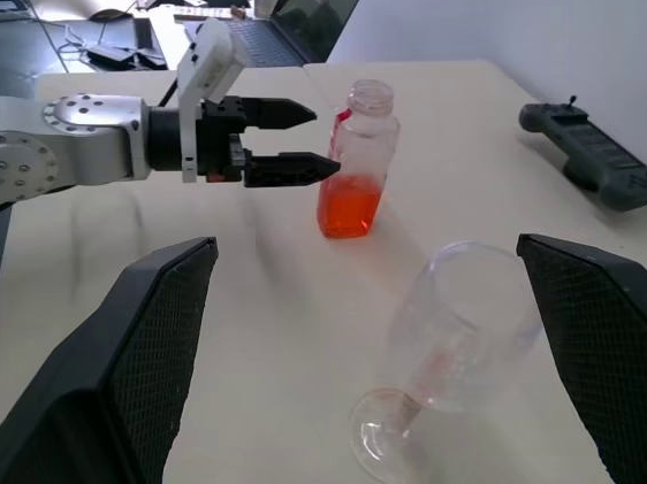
I'd like to know the width of the bottle at (364, 141). (in centimeters)
=> 5.9
What's the depth of the bottle at (364, 141) in this frame? (in centimeters)
=> 39.3
